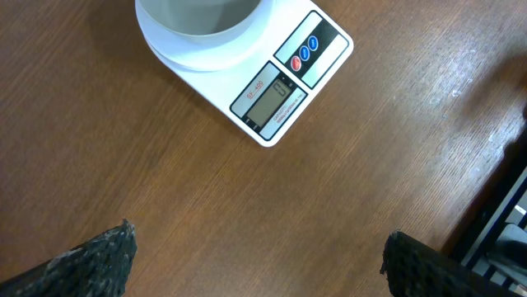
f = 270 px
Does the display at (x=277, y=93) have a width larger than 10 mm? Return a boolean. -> true
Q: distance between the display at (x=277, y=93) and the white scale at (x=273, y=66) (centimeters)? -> They're about 2.9 cm apart.
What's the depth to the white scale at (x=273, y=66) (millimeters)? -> About 284 mm from the camera.
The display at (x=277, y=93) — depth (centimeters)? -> The depth is 28.5 cm.
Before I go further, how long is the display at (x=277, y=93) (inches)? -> It measures roughly 2.0 in.
